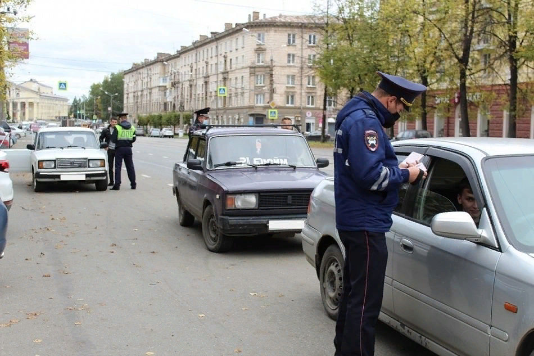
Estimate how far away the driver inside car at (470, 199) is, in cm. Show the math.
Endpoints: (460, 181), (477, 225)
Physical size ~ 31.0 cm
Size in the image = sqrt((477 - 460)**2 + (225 - 181)**2) = 47 px
Focal length ~ 720 px
Distance = focal length * physical size / size in the image = 720 * 31.0 / 47 = 474.9 cm
